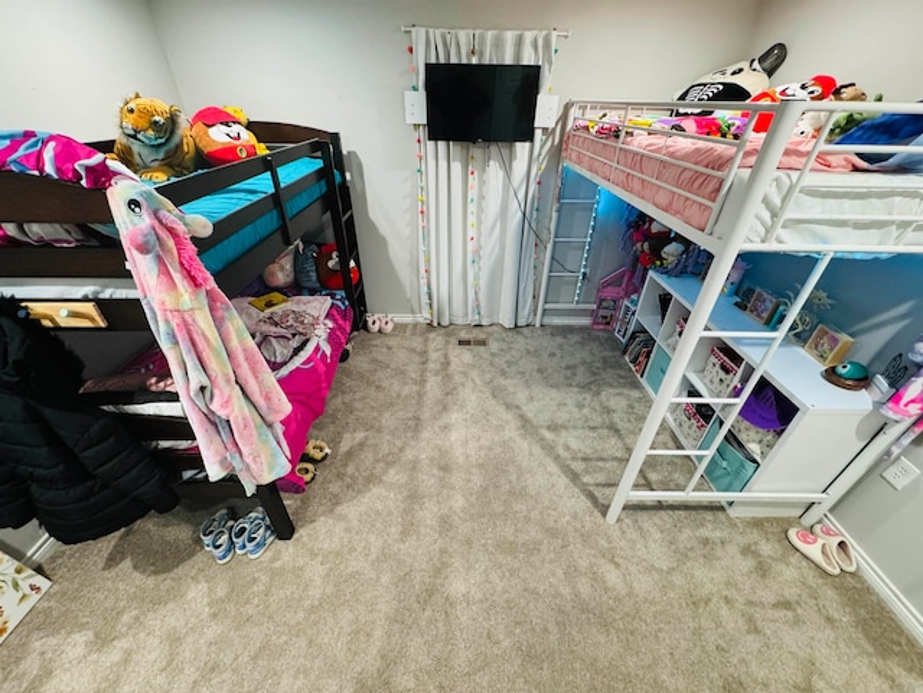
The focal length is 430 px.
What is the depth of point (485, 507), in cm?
178.7
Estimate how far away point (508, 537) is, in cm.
168.0
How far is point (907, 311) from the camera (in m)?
1.47
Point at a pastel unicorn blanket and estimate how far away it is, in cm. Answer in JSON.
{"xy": [202, 341], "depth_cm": 113.7}
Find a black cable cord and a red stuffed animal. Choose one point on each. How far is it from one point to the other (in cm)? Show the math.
Black cable cord: at (527, 217), depth ≈ 267.8 cm
Red stuffed animal: at (792, 94), depth ≈ 169.5 cm
Difference in the image plane ≈ 91.0 cm
Depth difference = 267.8 − 169.5 = 98.3 cm
Distance = √(difference in the image plane² + depth difference²) = √(91.0² + 98.3²) = 134.0 cm
